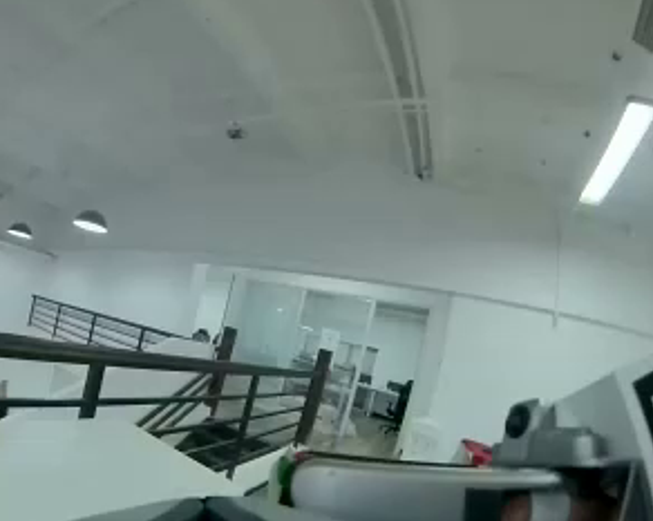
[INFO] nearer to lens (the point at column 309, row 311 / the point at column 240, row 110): the point at column 240, row 110
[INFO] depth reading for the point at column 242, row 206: 15.8 feet
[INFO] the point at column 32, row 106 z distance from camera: 10.9 feet
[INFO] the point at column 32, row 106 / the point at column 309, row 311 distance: 17.9 feet
